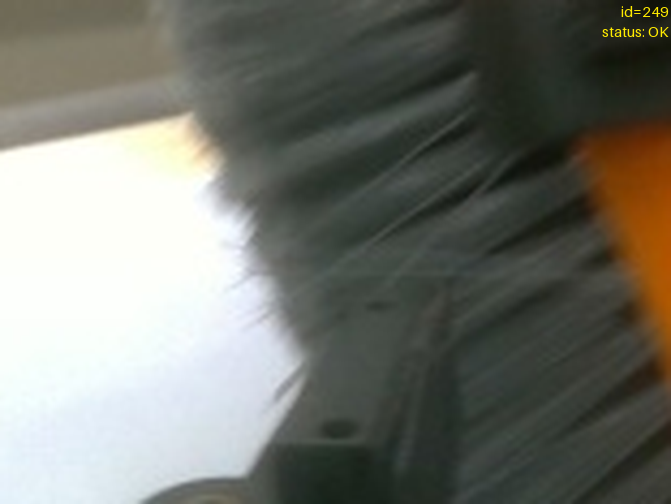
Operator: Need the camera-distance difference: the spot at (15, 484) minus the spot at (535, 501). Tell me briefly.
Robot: Roughly 125 mm farther from the camera.
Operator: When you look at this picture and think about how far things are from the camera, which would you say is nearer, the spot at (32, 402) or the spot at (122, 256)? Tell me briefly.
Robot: the spot at (32, 402)
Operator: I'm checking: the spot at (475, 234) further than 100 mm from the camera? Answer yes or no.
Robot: yes
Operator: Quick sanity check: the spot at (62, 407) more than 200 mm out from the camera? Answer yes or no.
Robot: yes
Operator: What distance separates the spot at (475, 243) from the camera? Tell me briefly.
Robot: 136 mm, roughly.
